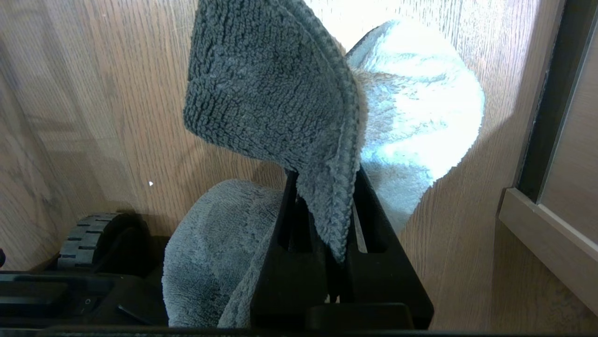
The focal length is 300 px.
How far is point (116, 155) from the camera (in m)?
0.510
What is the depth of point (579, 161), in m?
0.387
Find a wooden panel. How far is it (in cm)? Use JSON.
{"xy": [551, 234], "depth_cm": 41.6}
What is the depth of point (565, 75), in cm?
40.0
